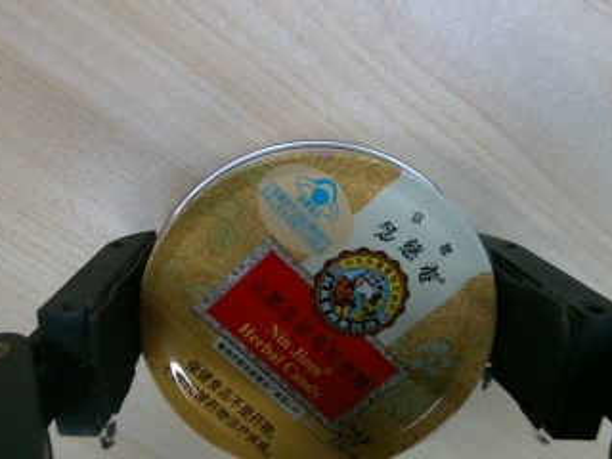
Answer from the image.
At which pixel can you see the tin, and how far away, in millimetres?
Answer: column 320, row 306, 69 mm
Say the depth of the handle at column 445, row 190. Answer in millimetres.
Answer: no handle in view
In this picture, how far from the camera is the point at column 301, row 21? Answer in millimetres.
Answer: 88 mm
